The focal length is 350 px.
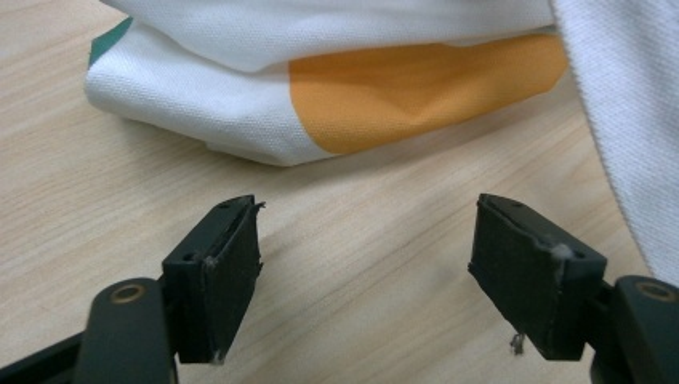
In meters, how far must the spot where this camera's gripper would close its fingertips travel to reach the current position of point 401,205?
0.018

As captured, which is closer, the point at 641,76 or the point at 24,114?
the point at 641,76

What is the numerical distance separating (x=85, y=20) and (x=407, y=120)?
14.6 centimetres

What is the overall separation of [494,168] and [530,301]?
2.77 inches

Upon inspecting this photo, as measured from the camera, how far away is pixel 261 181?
0.126m

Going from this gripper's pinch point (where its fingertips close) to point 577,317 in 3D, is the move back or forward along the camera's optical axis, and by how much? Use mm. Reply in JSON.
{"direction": "back", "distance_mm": 47}

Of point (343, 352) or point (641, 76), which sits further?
point (343, 352)

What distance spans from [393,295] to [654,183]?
0.248ft

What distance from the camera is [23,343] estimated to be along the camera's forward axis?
0.337ft

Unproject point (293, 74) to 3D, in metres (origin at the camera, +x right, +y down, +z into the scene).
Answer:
(-0.016, -0.040, 0.118)

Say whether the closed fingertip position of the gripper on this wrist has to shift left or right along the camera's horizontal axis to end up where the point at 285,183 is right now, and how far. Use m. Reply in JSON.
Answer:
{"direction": "left", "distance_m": 0.029}

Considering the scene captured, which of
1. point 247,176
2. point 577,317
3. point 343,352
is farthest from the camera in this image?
point 247,176

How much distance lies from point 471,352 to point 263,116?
99mm

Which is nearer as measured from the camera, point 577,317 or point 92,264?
point 577,317

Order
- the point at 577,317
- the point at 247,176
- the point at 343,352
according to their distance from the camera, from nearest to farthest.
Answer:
the point at 577,317
the point at 343,352
the point at 247,176

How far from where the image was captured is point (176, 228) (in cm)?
11.8

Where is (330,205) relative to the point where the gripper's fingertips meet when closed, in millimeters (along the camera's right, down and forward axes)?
(-13, -3, 11)

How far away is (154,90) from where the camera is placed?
0.334ft

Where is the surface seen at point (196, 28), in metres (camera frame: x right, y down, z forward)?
(-0.042, -0.048, 0.102)

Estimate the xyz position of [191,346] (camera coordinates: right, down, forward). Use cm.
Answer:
(-2.8, 3.0, 6.6)

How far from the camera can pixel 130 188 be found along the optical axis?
12.3 centimetres

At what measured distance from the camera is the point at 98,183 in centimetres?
12.3

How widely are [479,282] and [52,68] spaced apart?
0.593ft

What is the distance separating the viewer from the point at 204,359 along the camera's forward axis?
0.067 metres

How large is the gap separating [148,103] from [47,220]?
0.188 ft

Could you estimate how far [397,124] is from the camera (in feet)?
0.394

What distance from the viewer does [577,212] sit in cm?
12.7
